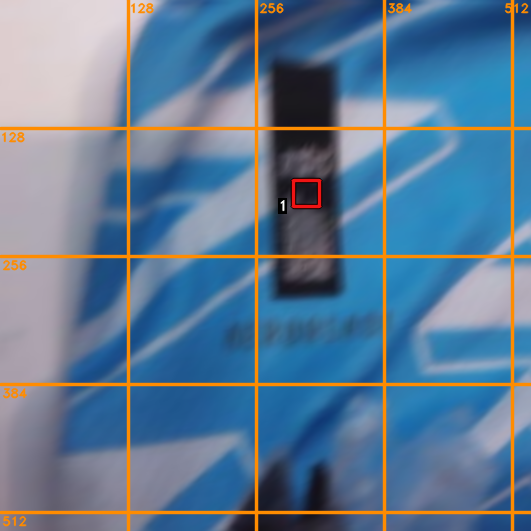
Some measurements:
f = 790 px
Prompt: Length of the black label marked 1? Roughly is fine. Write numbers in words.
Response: Five centimetres.

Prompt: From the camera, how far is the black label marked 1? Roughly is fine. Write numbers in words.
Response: Eighteen centimetres.

